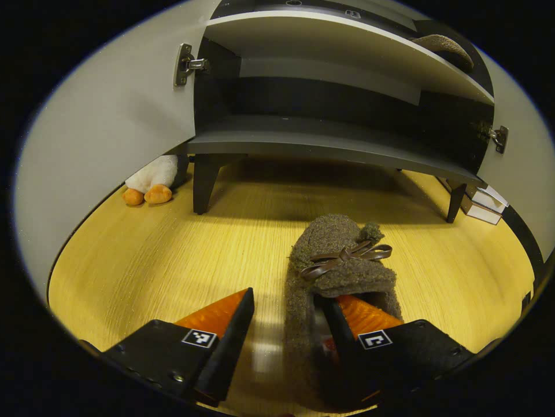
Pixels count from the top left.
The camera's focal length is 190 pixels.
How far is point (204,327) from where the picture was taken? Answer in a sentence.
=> From the viewpoint of this photo, point (204,327) is 0.079 m away.
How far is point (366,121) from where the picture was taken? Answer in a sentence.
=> From the viewpoint of this photo, point (366,121) is 0.393 m away.
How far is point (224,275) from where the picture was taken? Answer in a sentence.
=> From the viewpoint of this photo, point (224,275) is 0.174 m away.
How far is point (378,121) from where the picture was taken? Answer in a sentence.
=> From the viewpoint of this photo, point (378,121) is 0.385 m away.
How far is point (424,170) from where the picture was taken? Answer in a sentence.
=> From the viewpoint of this photo, point (424,170) is 0.164 m away.
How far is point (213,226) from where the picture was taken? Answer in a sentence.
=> From the viewpoint of this photo, point (213,226) is 0.235 m away.
